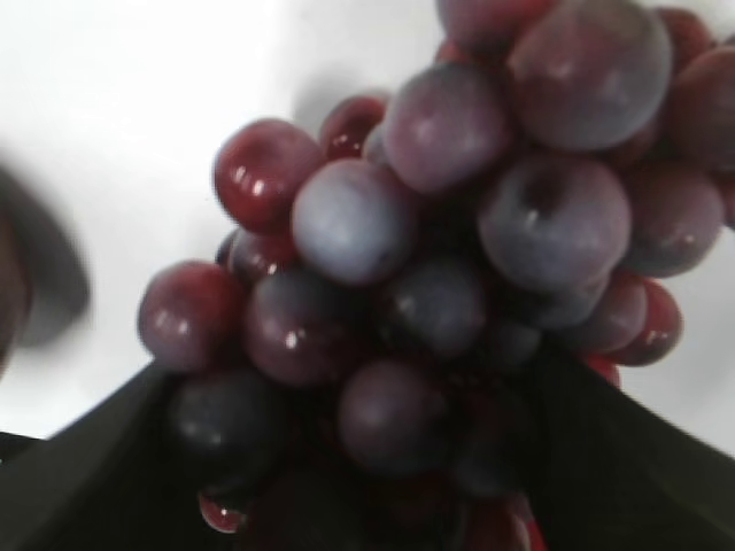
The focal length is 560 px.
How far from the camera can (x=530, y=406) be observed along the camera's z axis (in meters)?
0.089

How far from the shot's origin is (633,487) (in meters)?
0.064

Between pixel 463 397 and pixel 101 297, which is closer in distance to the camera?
pixel 463 397

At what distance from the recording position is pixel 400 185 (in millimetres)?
80

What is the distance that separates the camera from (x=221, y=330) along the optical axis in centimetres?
8.8

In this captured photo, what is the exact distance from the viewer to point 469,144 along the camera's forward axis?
73 mm

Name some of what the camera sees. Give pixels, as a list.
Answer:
- grape (459, 264)

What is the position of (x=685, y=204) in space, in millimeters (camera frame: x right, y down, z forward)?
(45, -7, 81)

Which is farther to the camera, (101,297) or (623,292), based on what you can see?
(101,297)

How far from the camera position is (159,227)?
14.2 centimetres

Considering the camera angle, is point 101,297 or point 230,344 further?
point 101,297

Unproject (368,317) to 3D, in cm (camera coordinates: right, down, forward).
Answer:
(0.0, 1.0, 8.6)

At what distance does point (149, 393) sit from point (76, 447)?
0.048 feet

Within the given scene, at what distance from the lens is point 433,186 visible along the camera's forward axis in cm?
7.7

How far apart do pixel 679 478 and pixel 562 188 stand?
0.035m

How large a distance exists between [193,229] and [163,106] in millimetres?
31

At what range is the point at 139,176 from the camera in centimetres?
13.4

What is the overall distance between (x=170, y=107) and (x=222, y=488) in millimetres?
81
